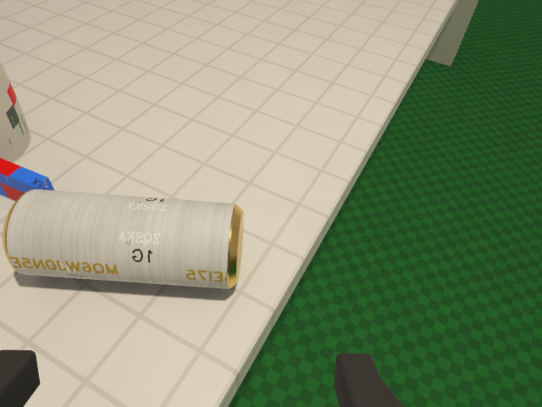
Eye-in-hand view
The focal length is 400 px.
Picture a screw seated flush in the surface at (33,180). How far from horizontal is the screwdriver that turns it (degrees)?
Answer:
89 deg.
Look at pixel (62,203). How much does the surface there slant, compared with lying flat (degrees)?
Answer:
5 deg.
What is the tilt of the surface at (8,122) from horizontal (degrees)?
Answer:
87 deg.
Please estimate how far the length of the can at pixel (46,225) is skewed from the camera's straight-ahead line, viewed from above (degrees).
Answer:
89 deg.
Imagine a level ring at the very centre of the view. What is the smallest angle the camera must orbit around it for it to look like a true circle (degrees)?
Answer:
42 deg.
